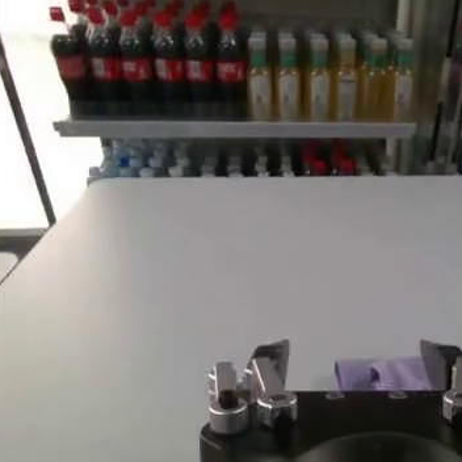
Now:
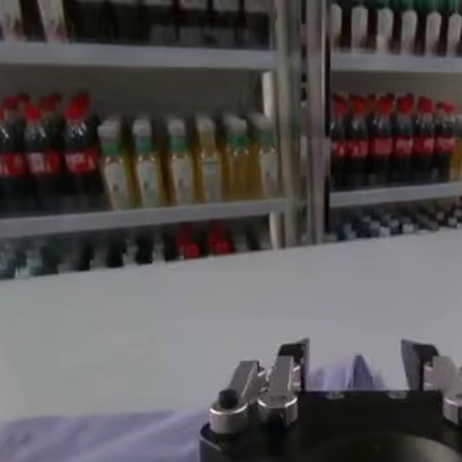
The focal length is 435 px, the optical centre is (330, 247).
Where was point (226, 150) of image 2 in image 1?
[362, 69]
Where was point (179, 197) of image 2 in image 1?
[313, 113]
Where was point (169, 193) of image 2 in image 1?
[306, 109]
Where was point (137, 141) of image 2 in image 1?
[282, 54]
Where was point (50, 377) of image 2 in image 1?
[260, 261]
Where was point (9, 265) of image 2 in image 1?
[163, 163]
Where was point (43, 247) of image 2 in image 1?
[189, 149]
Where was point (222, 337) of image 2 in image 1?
[394, 249]
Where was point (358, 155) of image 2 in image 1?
out of view
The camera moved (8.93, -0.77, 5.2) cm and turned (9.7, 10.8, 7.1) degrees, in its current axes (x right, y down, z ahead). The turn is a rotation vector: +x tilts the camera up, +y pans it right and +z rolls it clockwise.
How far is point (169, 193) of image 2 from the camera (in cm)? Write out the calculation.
In image 1: (306, 109)
Lens distortion: small
Corrected for the turn = (306, 109) rotated by (-9.7, -10.8, -7.1) degrees = (212, 193)
Disparity in x = 212 - 169 = 43 px
Pixels from centre = 212 - 330 = -118 px
Depth = (focal length · move right - pixels from centre · move ahead) / disparity = (435 · 8.93 - (-118) · 5.2) / 43 = (3884.55 - (-613.6)) / 43 = 4498.15 / 43 = 104.6 cm
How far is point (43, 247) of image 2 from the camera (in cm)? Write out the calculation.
In image 1: (189, 149)
Lens distortion: small
Corrected for the turn = (189, 149) rotated by (-9.7, -10.8, -7.1) degrees = (88, 244)
Disparity in x = 88 - 43 = 45 px
Pixels from centre = 88 - 330 = -242 px
Depth = (focal length · move right - pixels from centre · move ahead) / disparity = (435 · 8.93 - (-242) · 5.2) / 45 = (3884.55 - (-1258.4)) / 45 = 5142.95 / 45 = 114.3 cm
